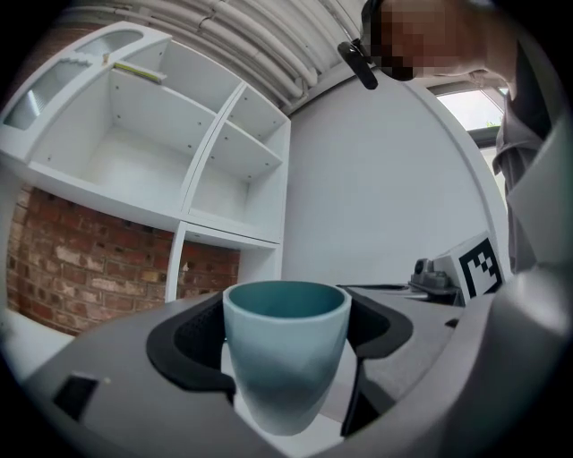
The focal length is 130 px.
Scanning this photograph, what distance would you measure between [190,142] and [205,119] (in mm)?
128

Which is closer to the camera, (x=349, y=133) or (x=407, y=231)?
(x=407, y=231)

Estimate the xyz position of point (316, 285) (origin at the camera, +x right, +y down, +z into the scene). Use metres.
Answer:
(0.022, 0.043, 0.094)

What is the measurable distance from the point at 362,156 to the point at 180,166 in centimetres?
85.1

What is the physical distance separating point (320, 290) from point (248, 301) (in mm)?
54

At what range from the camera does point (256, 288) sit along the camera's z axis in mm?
97

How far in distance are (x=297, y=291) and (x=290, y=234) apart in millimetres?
746

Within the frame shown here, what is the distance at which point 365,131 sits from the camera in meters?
0.63

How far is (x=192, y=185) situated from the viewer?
0.25 metres

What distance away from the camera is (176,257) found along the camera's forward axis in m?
0.22

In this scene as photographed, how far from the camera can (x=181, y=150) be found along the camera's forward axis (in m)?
0.40

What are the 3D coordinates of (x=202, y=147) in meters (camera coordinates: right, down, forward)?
(-0.208, -0.200, 0.274)

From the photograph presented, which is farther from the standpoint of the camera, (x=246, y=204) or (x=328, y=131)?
(x=328, y=131)

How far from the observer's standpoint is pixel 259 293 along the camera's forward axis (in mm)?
98

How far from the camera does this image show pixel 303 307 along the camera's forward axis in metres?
0.10

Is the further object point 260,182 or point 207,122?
point 260,182

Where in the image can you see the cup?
(285,353)

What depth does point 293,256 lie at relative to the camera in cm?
78.8
